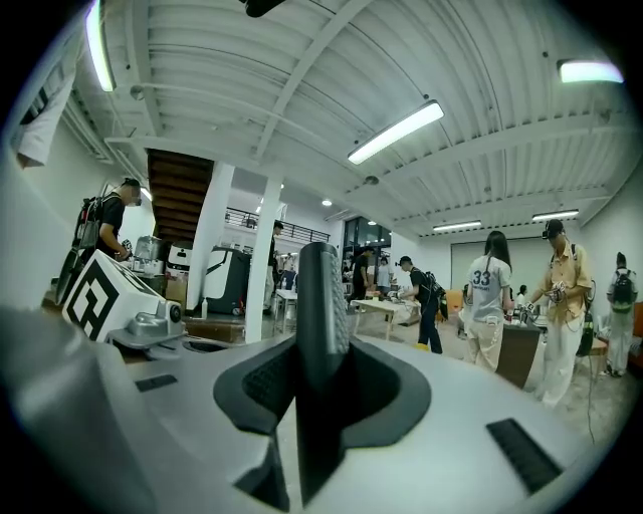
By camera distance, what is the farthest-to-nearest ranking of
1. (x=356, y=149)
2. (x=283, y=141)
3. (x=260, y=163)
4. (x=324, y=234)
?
(x=324, y=234)
(x=260, y=163)
(x=283, y=141)
(x=356, y=149)

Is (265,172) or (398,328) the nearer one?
(265,172)

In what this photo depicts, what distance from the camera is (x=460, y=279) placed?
154.80 inches

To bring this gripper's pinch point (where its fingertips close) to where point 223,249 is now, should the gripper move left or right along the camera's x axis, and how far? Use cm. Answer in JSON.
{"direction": "left", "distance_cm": 169.0}

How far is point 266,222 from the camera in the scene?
2.201 m

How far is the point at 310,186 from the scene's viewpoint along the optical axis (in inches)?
104.34

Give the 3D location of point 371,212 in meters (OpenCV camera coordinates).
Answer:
(1.186, -1.156, 3.605)

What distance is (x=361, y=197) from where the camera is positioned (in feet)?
9.710

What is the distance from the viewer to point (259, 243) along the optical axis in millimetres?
2136

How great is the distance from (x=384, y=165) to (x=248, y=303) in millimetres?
2964

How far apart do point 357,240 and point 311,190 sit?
377.9cm

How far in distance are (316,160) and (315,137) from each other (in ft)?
2.429

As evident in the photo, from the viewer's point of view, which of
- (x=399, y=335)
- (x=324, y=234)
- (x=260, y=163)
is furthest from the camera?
(x=324, y=234)

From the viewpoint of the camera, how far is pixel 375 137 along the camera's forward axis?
1.311m

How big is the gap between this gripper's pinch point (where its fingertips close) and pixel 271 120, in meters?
2.194

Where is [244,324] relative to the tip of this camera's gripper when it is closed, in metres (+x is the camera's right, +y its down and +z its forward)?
(-1.153, 0.921, 1.886)

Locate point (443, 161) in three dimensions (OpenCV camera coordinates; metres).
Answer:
(1.604, -1.307, 1.509)

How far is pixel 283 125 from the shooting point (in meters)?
1.560

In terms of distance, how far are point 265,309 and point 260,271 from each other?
4.032 feet

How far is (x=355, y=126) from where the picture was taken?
4.940ft

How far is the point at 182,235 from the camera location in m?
2.792

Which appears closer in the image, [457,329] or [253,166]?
[253,166]

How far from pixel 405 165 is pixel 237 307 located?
11.810ft

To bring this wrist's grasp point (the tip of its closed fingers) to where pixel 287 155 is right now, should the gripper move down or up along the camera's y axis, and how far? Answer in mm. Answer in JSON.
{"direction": "up", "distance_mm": 1710}

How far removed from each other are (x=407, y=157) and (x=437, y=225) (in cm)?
280.8

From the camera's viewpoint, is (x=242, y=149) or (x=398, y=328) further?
(x=398, y=328)

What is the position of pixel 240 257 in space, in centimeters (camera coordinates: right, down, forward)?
(-143.0, -2.1, 243.8)
